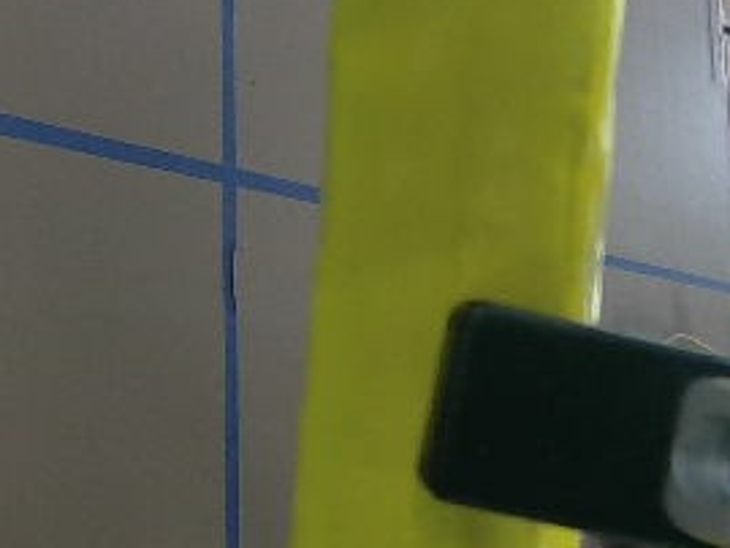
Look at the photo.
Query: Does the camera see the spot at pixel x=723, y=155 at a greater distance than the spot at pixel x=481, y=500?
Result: Yes
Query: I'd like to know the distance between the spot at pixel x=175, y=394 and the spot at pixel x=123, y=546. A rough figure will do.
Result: ~8 cm
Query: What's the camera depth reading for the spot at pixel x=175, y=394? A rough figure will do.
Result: Roughly 63 cm from the viewpoint.
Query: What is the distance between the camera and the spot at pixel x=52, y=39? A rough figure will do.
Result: Roughly 59 cm.
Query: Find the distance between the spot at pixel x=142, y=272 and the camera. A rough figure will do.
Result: It's roughly 62 cm from the lens.
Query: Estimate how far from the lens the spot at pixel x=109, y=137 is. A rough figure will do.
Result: It's 61 cm away.
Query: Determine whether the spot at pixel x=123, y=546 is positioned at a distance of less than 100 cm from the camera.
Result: Yes
